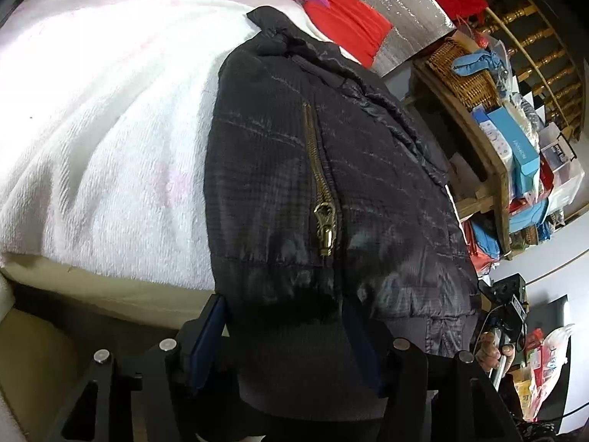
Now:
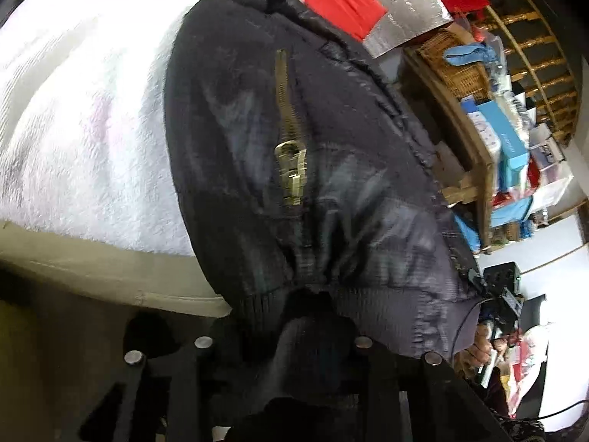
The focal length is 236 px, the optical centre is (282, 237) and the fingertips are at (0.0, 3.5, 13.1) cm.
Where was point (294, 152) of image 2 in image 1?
[327, 212]
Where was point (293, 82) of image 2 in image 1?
[320, 140]
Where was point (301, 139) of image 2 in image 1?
[331, 201]
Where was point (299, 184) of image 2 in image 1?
[331, 238]
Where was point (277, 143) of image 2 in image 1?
[316, 201]
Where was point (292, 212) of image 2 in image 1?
[326, 262]
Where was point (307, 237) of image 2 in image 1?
[338, 282]
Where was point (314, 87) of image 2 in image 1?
[338, 140]
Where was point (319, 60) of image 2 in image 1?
[339, 103]
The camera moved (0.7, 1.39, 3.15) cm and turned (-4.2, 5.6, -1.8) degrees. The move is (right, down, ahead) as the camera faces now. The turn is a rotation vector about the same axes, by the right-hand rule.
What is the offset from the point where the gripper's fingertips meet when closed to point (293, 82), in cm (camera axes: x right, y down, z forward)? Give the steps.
In image 1: (320, 140)
Lens distortion: too large to triangulate
Estimated depth ≈ 13.1 cm
Right of the camera ≈ 0.7 cm
Down from the camera ≈ -10.2 cm
From the fingertips = (right, down, depth) − fingertips = (0.7, -10.2, 13.1) − (0.0, 3.5, 13.1) = (0.7, -13.7, 0.0) cm
Between the fingers? no
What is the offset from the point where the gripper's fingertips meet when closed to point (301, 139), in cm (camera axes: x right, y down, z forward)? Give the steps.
In image 1: (331, 201)
Lens distortion: too large to triangulate
Estimated depth ≈ 11.8 cm
Right of the camera ≈ 1.0 cm
Down from the camera ≈ -5.2 cm
From the fingertips = (right, down, depth) − fingertips = (1.0, -5.2, 11.8) − (0.0, 3.5, 13.1) = (1.0, -8.7, -1.3) cm
Between the fingers? no
